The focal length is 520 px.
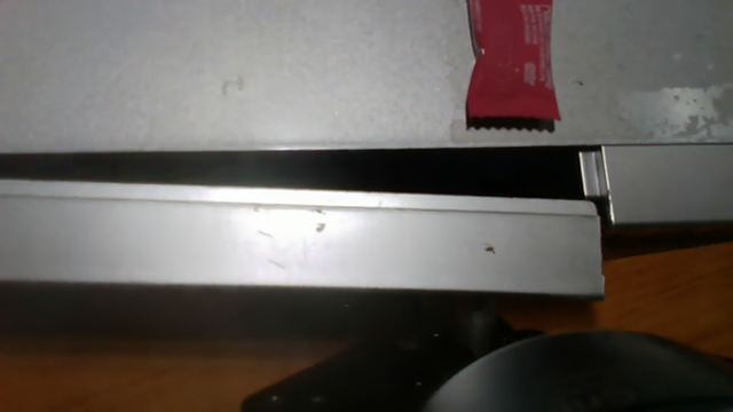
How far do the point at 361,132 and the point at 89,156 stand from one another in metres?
0.075

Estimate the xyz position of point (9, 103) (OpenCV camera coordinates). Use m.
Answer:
(-0.100, -0.029, 0.143)

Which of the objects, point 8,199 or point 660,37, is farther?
point 660,37

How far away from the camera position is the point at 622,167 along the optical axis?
0.483 feet

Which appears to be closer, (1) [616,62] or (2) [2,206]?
(2) [2,206]

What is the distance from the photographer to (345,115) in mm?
147

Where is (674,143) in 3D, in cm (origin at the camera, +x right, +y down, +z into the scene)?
(8.6, -1.9, 15.0)

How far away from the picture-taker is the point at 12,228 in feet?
0.433

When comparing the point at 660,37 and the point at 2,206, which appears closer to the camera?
the point at 2,206

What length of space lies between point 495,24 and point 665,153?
0.061 m

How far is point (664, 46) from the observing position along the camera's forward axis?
0.510 feet

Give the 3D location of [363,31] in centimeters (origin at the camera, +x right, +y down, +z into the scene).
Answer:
(-0.3, -5.1, 15.1)

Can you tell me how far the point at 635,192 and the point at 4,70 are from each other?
0.180 m

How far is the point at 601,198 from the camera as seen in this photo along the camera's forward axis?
14.6cm

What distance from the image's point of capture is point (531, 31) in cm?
15.1

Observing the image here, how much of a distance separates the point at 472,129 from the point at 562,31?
0.136ft

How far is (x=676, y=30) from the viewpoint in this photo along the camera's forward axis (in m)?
0.157

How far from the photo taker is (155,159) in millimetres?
146

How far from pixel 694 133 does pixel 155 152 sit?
0.503ft

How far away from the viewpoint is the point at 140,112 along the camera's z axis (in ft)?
0.472
